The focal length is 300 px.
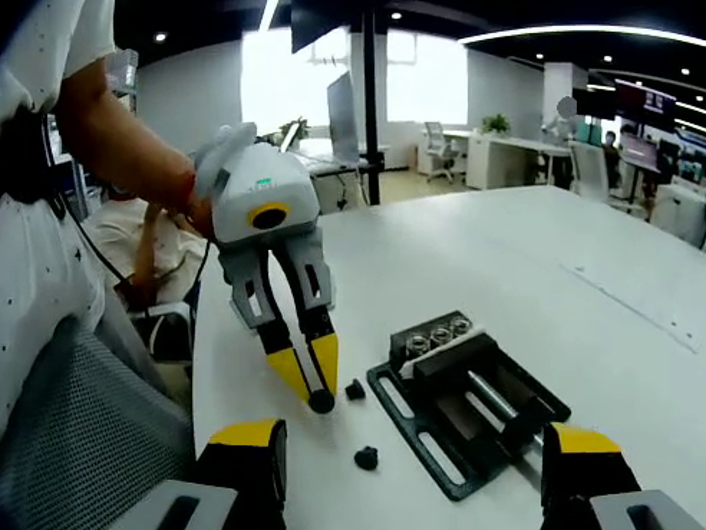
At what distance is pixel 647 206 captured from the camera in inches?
68.37

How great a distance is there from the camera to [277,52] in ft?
10.980

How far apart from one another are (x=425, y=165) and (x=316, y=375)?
437.5 cm

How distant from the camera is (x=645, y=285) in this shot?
35.8 centimetres

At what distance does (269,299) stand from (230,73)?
4.336 metres

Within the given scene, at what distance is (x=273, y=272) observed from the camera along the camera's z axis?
0.507 metres

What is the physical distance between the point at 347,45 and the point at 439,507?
4.709 m

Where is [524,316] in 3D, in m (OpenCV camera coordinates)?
(0.217, 0.066, 0.341)

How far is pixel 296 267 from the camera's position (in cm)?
23.8

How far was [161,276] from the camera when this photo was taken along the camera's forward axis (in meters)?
0.866

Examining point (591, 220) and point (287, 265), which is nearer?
point (287, 265)

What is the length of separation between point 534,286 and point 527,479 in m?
0.304

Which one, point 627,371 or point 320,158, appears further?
point 320,158

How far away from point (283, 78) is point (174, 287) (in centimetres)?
373.3

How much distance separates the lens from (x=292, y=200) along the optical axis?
0.630 ft

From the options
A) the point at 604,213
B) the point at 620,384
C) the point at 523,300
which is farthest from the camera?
the point at 604,213

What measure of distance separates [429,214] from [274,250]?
52.4 centimetres

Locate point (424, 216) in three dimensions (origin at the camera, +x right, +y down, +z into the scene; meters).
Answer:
(0.165, -0.116, 0.697)

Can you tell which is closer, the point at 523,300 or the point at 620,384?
the point at 620,384

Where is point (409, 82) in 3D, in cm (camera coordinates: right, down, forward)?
(74.9, -280.2, 402.2)

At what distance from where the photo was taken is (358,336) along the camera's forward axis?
346mm

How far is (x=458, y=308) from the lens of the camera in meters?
0.375

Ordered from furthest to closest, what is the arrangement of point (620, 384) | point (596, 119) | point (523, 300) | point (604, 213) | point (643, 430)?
point (596, 119)
point (604, 213)
point (523, 300)
point (620, 384)
point (643, 430)
